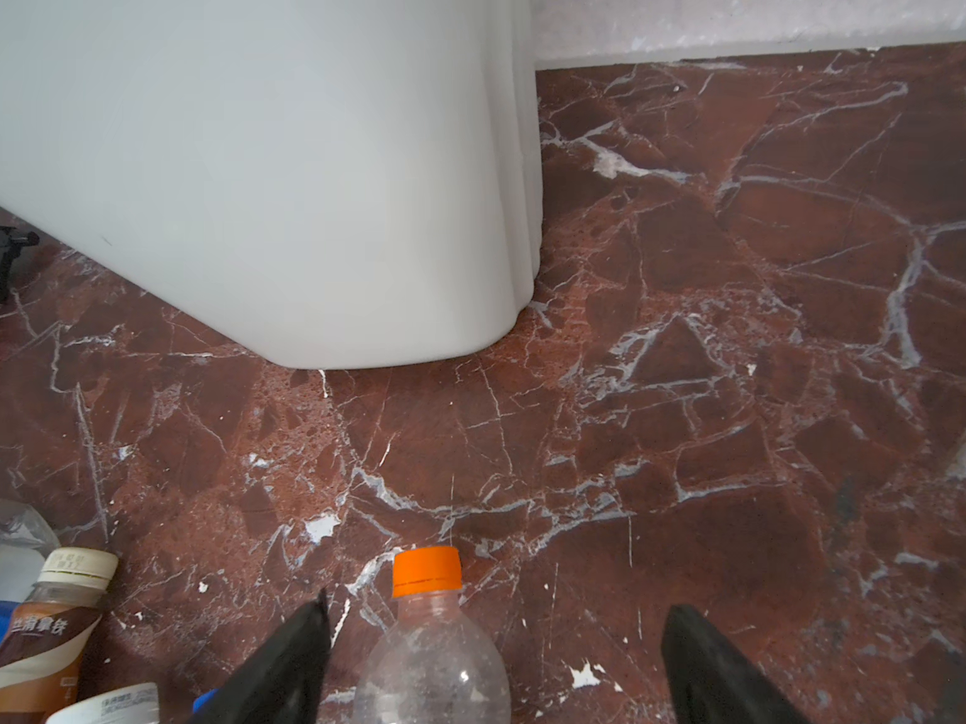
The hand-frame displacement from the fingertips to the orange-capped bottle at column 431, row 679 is 2.0 cm to the left, 7.5 cm down and 3.2 cm forward.
